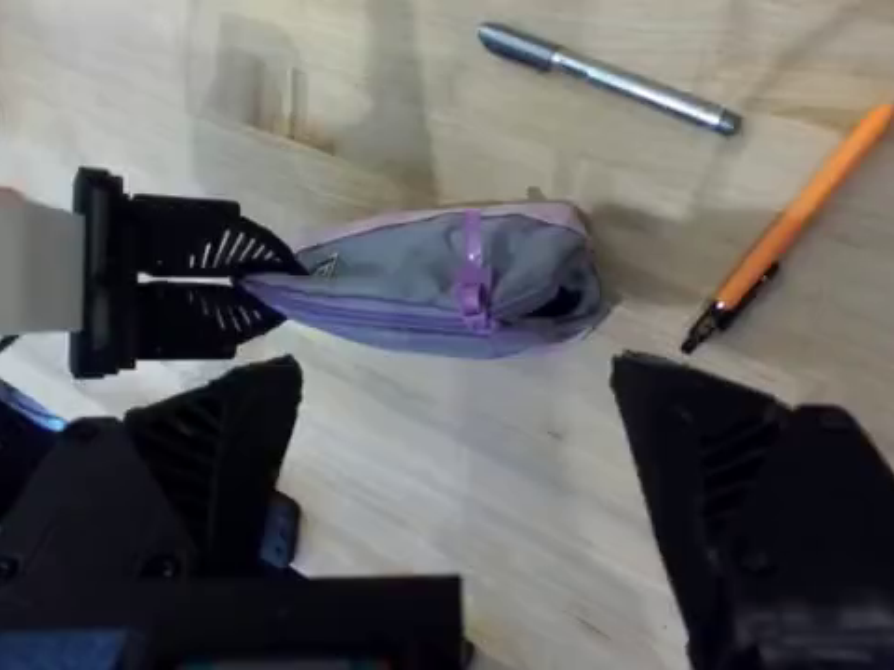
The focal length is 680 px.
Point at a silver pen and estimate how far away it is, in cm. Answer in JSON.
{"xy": [604, 79], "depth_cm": 34.2}
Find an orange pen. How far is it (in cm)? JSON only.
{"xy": [788, 222], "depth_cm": 32.1}
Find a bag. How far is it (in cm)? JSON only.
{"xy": [405, 296], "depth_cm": 33.3}
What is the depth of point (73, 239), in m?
0.311
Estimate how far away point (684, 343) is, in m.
0.364
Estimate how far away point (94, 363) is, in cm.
32.7
